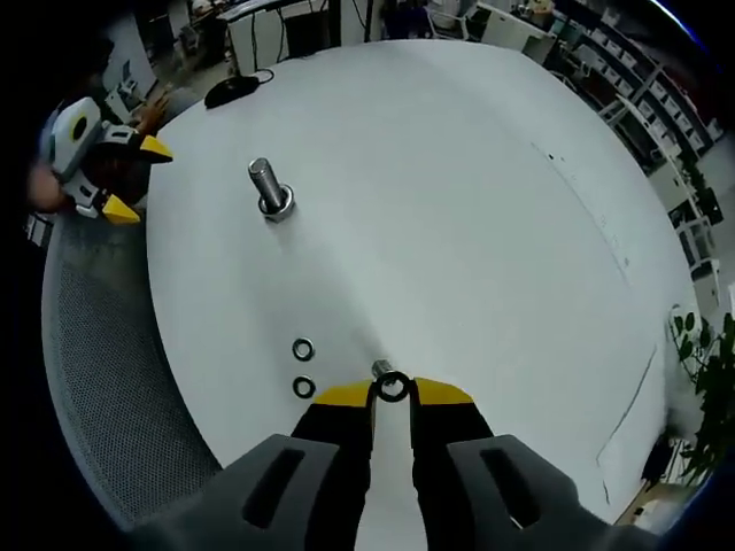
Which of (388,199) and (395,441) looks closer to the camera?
(395,441)

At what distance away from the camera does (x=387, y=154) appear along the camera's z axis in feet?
0.83

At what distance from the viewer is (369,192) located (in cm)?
23.6

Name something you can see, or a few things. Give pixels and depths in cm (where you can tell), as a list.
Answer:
- white table (482, 208): 24.2 cm
- threaded stud (265, 184): 17.6 cm
- washer (391, 386)

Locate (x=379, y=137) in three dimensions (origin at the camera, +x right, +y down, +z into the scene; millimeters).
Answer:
(-4, -167, 263)

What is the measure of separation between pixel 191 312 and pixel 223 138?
0.824ft

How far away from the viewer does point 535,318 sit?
0.685 ft

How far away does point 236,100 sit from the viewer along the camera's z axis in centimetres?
29.0

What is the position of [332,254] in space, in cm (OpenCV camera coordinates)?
(-4.4, -1.8, 21.3)

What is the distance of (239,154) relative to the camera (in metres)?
0.25

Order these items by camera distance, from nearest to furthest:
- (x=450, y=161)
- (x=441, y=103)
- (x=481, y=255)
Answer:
1. (x=481, y=255)
2. (x=450, y=161)
3. (x=441, y=103)

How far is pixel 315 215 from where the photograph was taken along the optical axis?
0.22 m

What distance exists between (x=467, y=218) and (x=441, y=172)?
0.06 meters

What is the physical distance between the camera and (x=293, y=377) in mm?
179

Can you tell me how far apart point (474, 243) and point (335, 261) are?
0.14 m

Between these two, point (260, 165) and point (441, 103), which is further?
point (441, 103)

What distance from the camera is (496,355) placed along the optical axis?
196 millimetres

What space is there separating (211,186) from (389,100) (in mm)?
273
